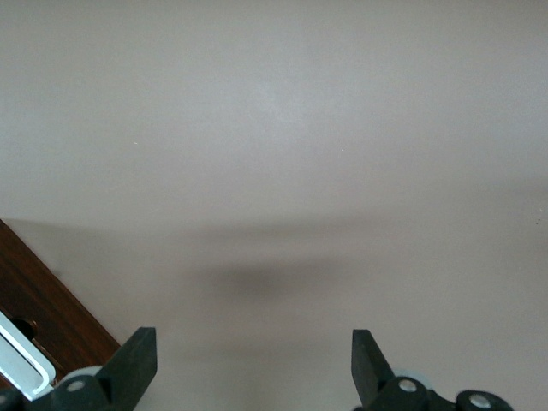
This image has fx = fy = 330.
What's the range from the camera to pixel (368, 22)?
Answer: around 47.9 cm
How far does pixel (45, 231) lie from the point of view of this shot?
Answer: around 55.0 cm
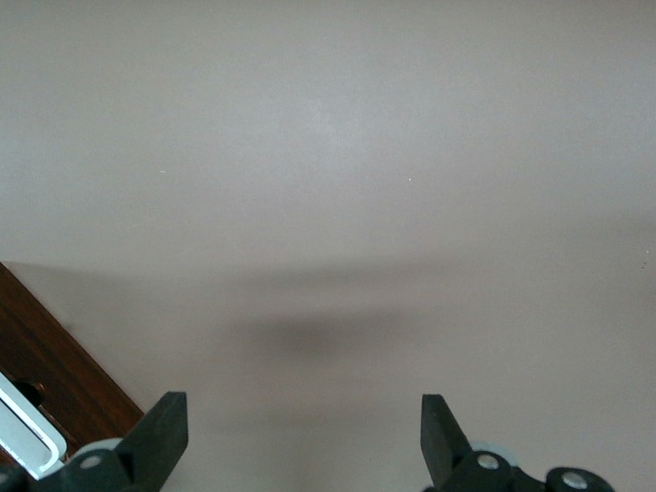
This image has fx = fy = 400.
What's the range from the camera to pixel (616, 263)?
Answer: around 54.3 cm
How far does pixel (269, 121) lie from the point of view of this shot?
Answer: around 50.4 cm
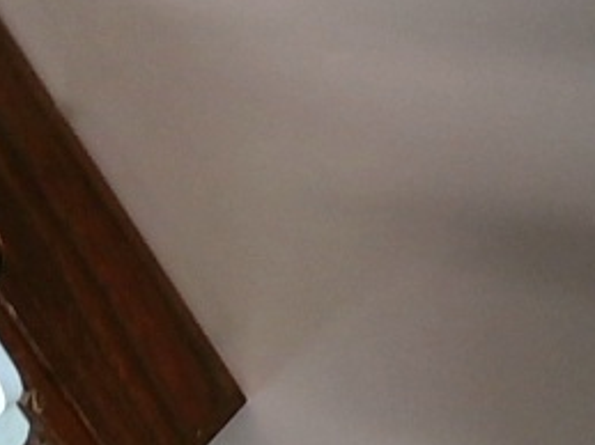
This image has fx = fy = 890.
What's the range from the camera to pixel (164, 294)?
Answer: around 56.8 cm
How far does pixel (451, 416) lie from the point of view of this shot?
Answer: around 51.4 cm
